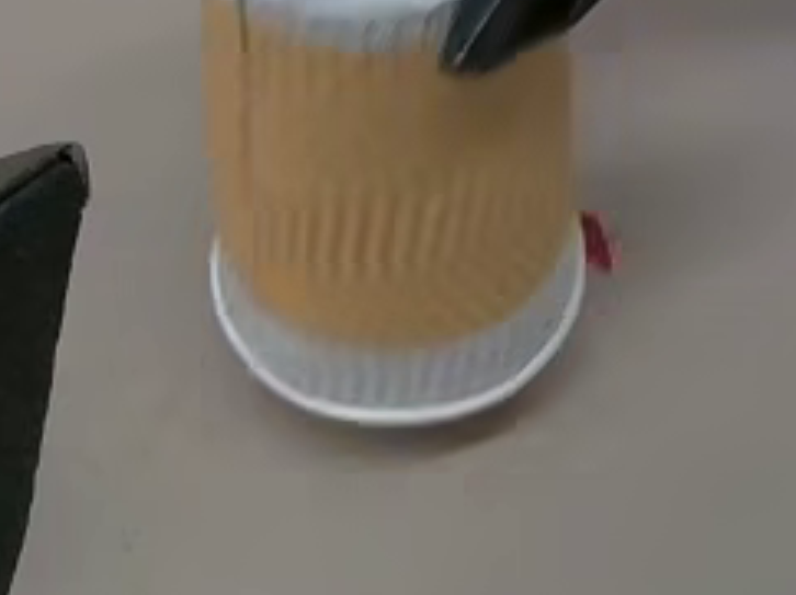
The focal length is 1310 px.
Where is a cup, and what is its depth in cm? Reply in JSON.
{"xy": [399, 267], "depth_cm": 20.7}
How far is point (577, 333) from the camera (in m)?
0.250
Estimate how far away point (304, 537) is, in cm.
21.9
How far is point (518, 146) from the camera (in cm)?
20.1
